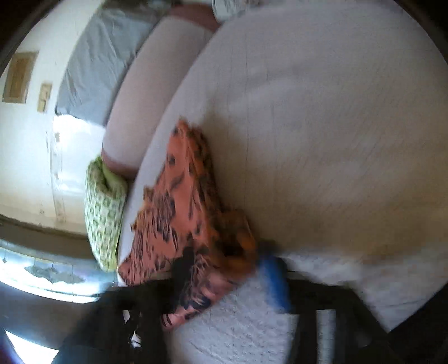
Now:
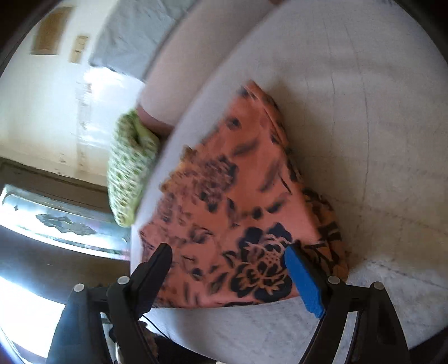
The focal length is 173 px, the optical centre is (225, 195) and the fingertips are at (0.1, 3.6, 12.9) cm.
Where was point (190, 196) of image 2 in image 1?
[152, 231]
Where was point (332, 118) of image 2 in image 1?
[247, 134]
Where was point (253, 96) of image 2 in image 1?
[181, 133]
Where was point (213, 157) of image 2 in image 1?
[162, 193]
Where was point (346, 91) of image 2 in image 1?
[259, 107]
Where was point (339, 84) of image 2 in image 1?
[253, 101]
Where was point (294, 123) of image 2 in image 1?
[219, 148]
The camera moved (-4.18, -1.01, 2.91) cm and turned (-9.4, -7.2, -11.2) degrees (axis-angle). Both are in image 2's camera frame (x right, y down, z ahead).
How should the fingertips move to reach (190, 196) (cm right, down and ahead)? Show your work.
Match in image 1: (152, 231)
Lens distortion: too large to triangulate
Estimated depth ~ 28.5 cm
Right of the camera = (x - centre x) * depth / focal length = (190 - 225) * 28.5 / 173 = -5.8 cm
Down from the camera = (y - centre y) * depth / focal length = (196 - 195) * 28.5 / 173 = 0.2 cm
From the fingertips = (right, down, depth) - fingertips = (-5.8, 0.2, 28.5) - (0.1, 3.6, 12.9) = (-5.9, -3.4, 15.6) cm
Between the fingers? no
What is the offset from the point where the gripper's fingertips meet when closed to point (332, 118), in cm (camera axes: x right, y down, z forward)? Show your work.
Match in image 1: (247, 134)
Lens distortion: too large to triangulate
Estimated depth ~ 12.3 cm
Right of the camera ~ 9.7 cm
Down from the camera ~ -7.0 cm
From the fingertips = (right, down, depth) - fingertips = (9.7, -7.0, 12.3) - (0.1, 3.6, 12.9) = (9.6, -10.6, -0.6) cm
Between the fingers? no
